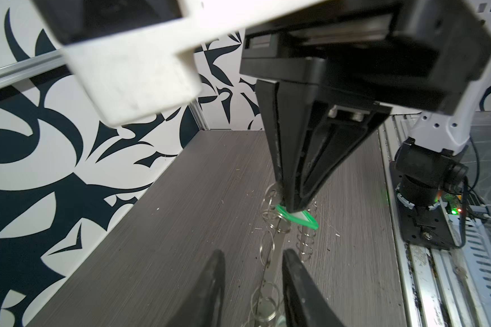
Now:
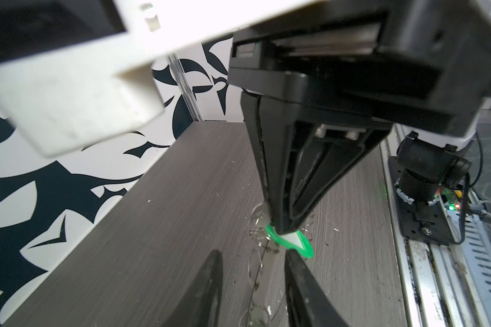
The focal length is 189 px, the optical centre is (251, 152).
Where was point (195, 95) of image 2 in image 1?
[201, 105]
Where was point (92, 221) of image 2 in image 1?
[105, 229]
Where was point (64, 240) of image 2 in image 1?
[80, 247]
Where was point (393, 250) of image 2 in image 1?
[394, 254]
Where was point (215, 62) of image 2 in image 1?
[220, 73]
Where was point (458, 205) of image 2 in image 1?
[460, 209]
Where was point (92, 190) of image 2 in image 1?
[105, 199]
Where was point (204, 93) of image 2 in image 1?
[209, 103]
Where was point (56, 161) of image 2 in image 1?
[72, 173]
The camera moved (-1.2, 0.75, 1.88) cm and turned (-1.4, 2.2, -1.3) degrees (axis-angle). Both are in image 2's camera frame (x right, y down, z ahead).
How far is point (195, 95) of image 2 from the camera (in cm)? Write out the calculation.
In image 1: (201, 105)
Lens distortion: small
Without the rotation = (201, 105) rotated by (1.4, -2.2, 1.3) degrees = (194, 98)
Disparity in y = 98 - 95 = 3 px, too small to triangulate
Estimated depth: about 85.7 cm
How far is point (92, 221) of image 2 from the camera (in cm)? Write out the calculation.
In image 1: (105, 229)
Lens distortion: small
Without the rotation = (105, 229) rotated by (1.4, -2.2, 1.3) degrees = (93, 223)
Disparity in y = 223 - 221 = 2 px, too small to triangulate
Estimated depth: about 54.9 cm
